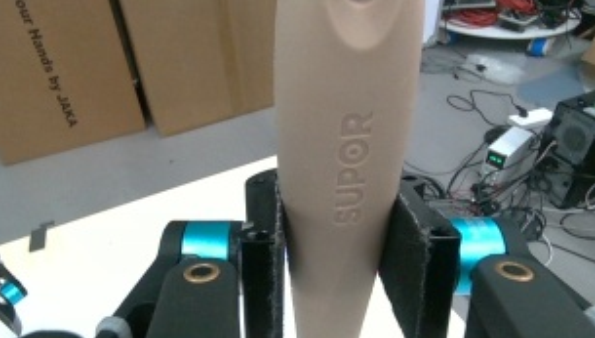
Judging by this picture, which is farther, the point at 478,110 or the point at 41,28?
the point at 478,110

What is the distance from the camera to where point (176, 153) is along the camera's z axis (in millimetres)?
1871

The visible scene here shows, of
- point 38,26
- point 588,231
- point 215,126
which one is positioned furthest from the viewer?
point 215,126

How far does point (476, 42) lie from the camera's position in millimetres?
2711

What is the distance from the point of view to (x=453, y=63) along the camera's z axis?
2485 mm

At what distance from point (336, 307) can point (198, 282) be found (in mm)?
52

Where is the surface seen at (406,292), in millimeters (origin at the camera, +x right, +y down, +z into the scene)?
(22, 25, 85)

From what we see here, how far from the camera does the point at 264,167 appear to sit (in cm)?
71.2

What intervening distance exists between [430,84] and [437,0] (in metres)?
0.46

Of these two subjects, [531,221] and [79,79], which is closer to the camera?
[531,221]

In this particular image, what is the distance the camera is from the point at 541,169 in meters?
1.53

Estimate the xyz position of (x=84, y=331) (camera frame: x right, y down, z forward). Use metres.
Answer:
(-0.242, 0.185, 0.467)

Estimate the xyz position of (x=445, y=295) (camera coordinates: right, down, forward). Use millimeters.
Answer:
(27, 23, 78)

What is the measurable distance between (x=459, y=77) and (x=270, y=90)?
1.05m

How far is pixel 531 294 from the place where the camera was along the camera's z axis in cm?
6.3

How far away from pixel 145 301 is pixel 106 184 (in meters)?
1.81

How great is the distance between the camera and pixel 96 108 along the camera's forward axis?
6.079 ft

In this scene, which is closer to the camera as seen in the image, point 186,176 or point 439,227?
point 439,227

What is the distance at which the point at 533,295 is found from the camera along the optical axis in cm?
6.3

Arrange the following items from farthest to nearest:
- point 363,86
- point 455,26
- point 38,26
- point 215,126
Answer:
point 455,26, point 215,126, point 38,26, point 363,86

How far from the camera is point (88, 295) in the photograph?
50.6cm

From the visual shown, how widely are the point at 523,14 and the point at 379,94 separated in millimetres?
2876

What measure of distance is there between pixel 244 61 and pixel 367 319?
65.61 inches
